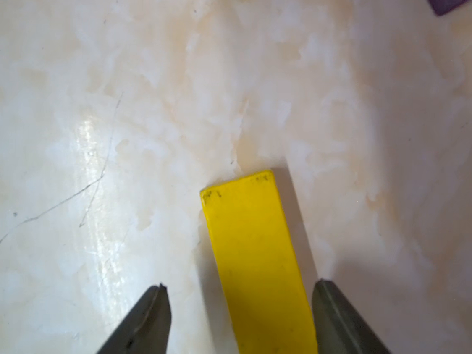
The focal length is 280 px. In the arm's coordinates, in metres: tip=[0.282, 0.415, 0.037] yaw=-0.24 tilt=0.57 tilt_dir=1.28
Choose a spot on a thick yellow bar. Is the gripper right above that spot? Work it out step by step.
Thick yellow bar: at (255, 257)
Where the gripper would land: (241, 289)
Error right in the picture ≈ 0.005 m
Error up in the picture ≈ 0.010 m
Picture right, in the arm's axes = (cos(yaw), sin(yaw)) = (cos(-0.24), sin(-0.24)) = (0.971, -0.238)
Picture up, in the arm's axes = (-sin(yaw), cos(yaw)) = (0.238, 0.971)
Move = error right * picture right + error up * picture up = 0.005 * (0.971, -0.238) + 0.010 * (0.238, 0.971) = (0.007, 0.009) m
Goal = tip + move = (0.282, 0.415) + (0.007, 0.009) = (0.289, 0.424) m
Distance to move = sqrt(0.007^2 + 0.009^2) = 0.011 m
Lined up (within 0.02 m)? 0.011 < 0.02, so yes
